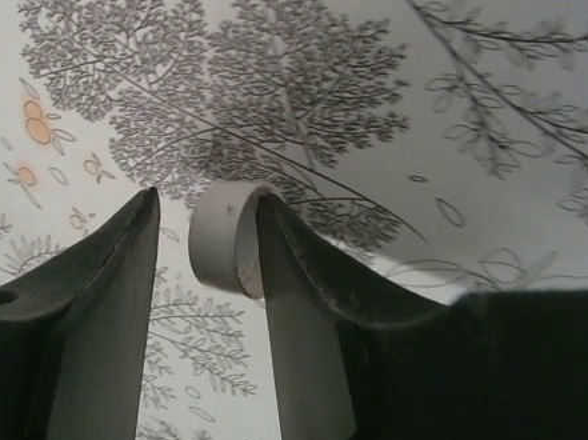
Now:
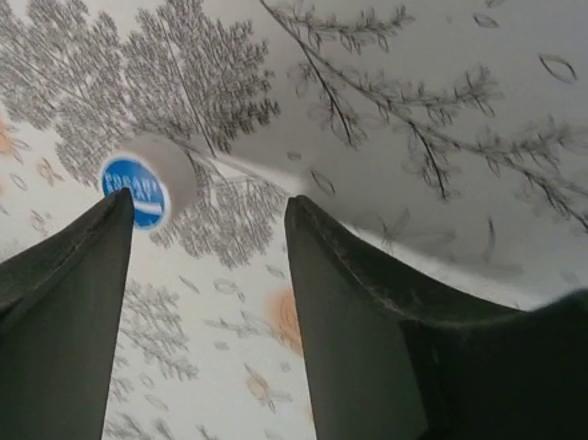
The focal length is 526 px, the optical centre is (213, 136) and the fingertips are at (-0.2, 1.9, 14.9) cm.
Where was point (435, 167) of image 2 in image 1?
out of view
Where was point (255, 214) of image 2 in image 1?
[354, 236]
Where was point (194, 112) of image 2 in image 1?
[293, 118]
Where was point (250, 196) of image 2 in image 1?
[351, 217]
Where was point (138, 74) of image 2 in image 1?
[225, 68]
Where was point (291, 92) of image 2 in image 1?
[427, 106]
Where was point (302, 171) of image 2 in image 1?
[424, 197]
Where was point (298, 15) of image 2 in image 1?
[454, 17]
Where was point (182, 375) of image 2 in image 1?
[235, 389]
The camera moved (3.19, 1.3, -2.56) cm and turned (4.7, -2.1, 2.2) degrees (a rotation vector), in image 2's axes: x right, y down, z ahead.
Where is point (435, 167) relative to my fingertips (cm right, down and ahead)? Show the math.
In image 1: out of view, so can't triangulate
Depth ~ 13.1 cm
Right of the camera = (x - centre x) * depth / focal length = (435 - 213) * 13.1 / 526 = 5.5 cm
Down from the camera = (y - centre y) * depth / focal length = (167 - 136) * 13.1 / 526 = 0.8 cm
Offset = (right, down, depth) - fingertips = (5.5, 0.8, 13.1) - (-0.2, 1.9, 14.9) = (5.7, -1.1, -1.8) cm
Is that point where the fingertips would close? no
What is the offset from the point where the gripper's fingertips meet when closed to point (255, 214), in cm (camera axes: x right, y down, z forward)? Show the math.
In image 1: (354, 236)
Lens distortion: small
With the camera's turn undone = (354, 236) rotated by (-4.7, 2.1, -2.2) degrees = (382, 277)
Shift in x = 382 - 255 = 127 px
Pixels from centre = 382 - 213 = 169 px
Depth = (focal length * move right - pixels from centre * move ahead) / shift = (526 * 3.19 - 169 * (-2.56)) / 127 = (1677.94 - (-432.64)) / 127 = 2110.58 / 127 = 16.6 cm
Right of the camera = (x - centre x) * depth / focal length = (255 - 213) * 16.6 / 526 = 1.3 cm
Down from the camera = (y - centre y) * depth / focal length = (214 - 136) * 16.6 / 526 = 2.5 cm
Offset = (right, down, depth) - fingertips = (1.3, 2.5, 16.6) - (-0.2, 1.9, 14.9) = (1.5, 0.6, 1.7) cm
Is that point where the fingertips would close? maybe
